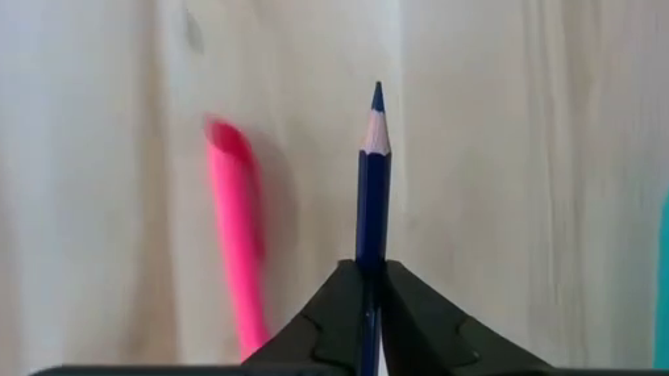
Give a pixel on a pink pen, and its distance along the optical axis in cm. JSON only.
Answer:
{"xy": [237, 233], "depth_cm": 15.3}

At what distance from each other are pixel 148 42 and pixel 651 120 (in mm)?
192

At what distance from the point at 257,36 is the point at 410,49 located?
5.6cm

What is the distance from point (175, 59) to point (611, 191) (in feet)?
0.563

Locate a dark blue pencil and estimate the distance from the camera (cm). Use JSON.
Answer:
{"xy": [374, 166], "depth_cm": 9.5}

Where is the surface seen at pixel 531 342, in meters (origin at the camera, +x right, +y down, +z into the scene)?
(0.077, 0.060, 0.162)

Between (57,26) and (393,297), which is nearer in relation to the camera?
(393,297)

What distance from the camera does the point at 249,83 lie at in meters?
0.157

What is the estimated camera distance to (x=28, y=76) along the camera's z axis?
15.4 centimetres

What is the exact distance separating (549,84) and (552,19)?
25mm

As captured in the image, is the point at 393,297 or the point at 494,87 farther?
the point at 494,87

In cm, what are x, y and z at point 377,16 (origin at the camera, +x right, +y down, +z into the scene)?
(1.6, -6.3, 15.9)

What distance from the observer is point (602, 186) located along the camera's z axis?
16.3cm

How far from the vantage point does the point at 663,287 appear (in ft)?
0.537

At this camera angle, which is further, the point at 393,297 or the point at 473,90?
the point at 473,90

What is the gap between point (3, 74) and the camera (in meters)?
0.154

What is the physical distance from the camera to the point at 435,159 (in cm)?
16.0

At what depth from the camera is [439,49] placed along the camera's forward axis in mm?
160

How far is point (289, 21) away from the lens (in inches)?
6.23
